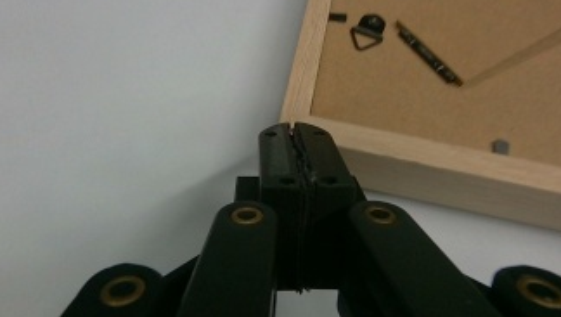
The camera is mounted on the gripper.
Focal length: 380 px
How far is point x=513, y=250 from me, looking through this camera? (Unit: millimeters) 135 mm.
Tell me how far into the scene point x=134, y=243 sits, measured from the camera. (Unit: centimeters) 12.5 cm.
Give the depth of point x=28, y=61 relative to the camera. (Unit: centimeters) 15.8 cm.
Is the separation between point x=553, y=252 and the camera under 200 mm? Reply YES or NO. YES.
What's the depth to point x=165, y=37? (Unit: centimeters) 17.0 cm.
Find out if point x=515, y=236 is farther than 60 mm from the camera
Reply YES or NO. YES.
